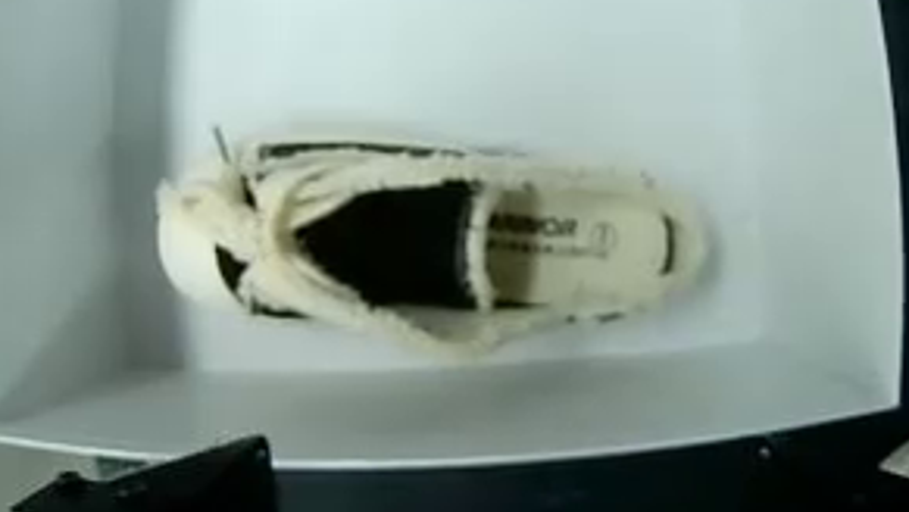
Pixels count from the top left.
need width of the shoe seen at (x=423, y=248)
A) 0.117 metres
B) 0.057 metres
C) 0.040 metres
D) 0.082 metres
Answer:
D
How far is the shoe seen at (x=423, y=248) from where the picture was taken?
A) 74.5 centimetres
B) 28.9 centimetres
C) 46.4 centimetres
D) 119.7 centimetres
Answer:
B
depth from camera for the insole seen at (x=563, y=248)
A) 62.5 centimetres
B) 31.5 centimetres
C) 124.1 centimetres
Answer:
B
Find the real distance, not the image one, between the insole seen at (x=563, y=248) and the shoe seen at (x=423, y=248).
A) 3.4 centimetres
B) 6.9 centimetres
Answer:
B
